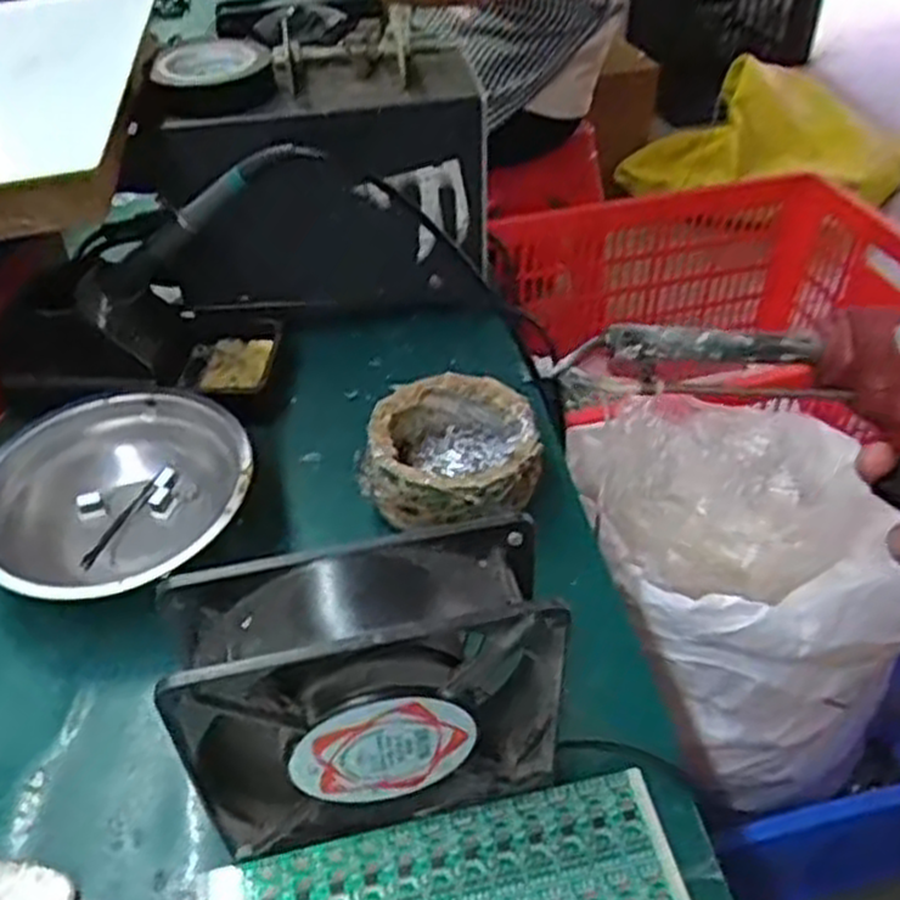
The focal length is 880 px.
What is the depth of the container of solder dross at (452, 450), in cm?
44.2
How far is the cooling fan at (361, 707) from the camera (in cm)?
29.7
